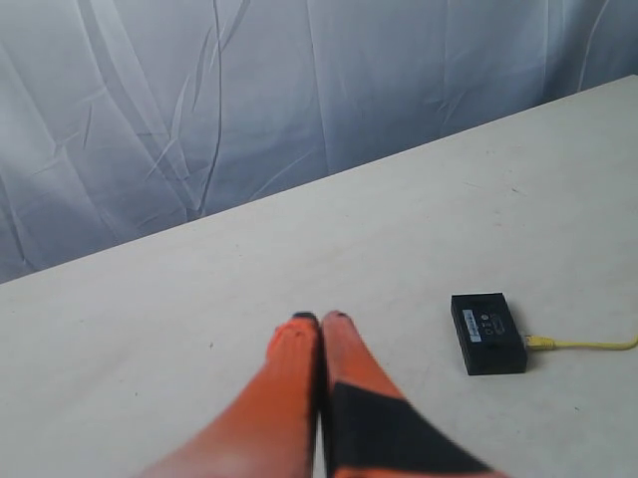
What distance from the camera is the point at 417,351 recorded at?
50.7cm

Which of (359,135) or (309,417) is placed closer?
(309,417)

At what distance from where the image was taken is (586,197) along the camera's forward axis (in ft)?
2.243

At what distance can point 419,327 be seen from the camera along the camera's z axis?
53.2 centimetres

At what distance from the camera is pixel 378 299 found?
1.872ft

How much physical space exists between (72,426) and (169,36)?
512 mm

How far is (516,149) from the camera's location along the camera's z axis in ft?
2.639

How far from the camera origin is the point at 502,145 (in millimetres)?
817

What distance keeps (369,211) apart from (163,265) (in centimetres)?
29.3

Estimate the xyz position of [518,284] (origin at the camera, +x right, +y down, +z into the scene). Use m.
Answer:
(0.231, 0.077, 0.567)

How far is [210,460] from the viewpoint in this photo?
0.061 m

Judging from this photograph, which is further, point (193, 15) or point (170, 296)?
point (193, 15)

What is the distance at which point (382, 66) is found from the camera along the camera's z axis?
0.867 metres

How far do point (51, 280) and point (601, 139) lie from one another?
84.9 cm

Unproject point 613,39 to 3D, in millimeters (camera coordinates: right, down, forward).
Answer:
(633, -381, 1061)

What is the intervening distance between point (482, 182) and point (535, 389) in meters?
0.353

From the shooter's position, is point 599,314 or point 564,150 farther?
point 564,150

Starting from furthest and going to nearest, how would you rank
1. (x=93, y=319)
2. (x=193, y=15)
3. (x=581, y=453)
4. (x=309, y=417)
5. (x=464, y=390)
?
(x=193, y=15), (x=93, y=319), (x=464, y=390), (x=581, y=453), (x=309, y=417)

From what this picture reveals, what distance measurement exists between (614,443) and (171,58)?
2.283 feet

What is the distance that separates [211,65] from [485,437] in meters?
0.613

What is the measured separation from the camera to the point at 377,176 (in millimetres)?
778

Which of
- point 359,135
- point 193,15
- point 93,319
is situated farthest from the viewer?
point 359,135

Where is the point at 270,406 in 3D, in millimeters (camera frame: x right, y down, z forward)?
(-7, 29, 76)
